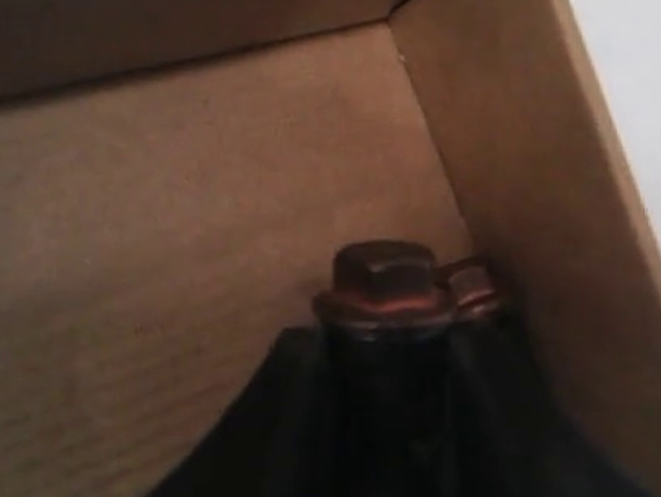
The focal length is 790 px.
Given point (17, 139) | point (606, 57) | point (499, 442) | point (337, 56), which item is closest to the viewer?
point (499, 442)

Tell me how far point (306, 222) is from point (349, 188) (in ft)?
0.043

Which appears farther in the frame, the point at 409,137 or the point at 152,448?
the point at 409,137

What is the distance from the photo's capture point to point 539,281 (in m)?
0.163

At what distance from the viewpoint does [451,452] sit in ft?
0.352

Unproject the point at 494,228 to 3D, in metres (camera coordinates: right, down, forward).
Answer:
(0.035, -0.004, 0.172)

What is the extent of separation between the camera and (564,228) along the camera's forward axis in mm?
148

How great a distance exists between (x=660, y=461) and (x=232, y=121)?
10.6 centimetres

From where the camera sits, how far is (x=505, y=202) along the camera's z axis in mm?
164

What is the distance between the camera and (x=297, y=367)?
0.333 ft

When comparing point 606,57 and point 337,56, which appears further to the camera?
point 606,57

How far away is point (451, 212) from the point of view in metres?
0.184

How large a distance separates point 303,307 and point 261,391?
0.237 feet

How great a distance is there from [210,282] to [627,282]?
8.0cm

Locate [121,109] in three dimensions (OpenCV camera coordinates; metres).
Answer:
(-0.042, -0.028, 0.159)

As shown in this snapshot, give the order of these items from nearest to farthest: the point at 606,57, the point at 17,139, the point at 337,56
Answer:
the point at 17,139 → the point at 337,56 → the point at 606,57

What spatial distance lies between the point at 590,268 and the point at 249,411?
7.9cm

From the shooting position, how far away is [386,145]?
18.1 centimetres

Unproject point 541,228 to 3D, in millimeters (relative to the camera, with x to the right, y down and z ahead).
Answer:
(41, -4, 155)

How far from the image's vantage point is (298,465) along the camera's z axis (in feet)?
0.280

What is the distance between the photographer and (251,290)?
16.6 cm

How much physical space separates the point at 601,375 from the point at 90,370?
0.096 m
